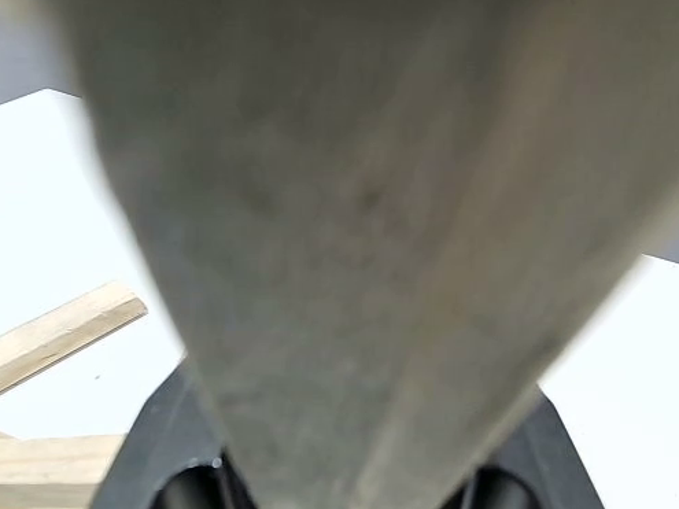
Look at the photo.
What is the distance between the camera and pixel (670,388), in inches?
Close to 10in.
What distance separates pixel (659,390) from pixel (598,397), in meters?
The distance is about 0.04m.
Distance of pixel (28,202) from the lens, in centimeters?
Around 42cm.
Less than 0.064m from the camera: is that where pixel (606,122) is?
Yes
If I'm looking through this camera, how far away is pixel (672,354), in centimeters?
I'd estimate 26cm.
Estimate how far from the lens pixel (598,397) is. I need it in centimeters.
Close to 24cm.
